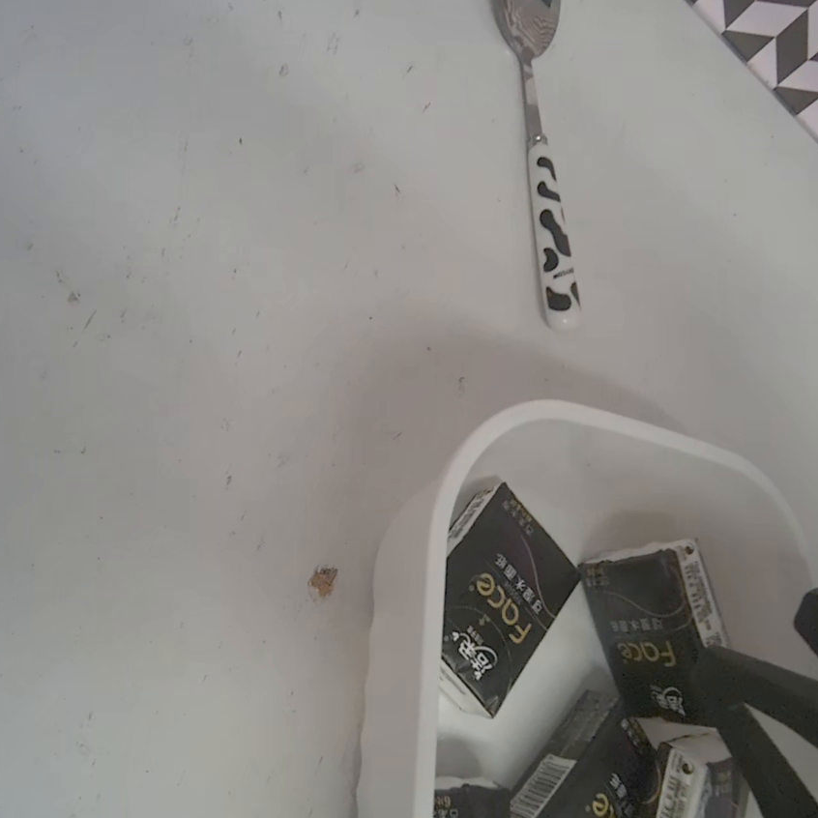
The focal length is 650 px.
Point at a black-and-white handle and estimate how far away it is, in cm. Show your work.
Pixel: (541, 170)
Endpoints: (536, 140), (565, 328)
Span in pixels = sqrt((565 - 536)^2 + (328 - 140)^2) = 190 px
Physical span: about 9.0 cm
Depth = focal length * physical span / span in pixels = 650 * 9.0 / 190 = 30.8 cm
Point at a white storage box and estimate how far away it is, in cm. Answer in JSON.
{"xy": [657, 488], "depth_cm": 25.3}
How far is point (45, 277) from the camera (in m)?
0.208
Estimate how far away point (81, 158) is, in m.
0.220
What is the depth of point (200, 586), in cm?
21.3
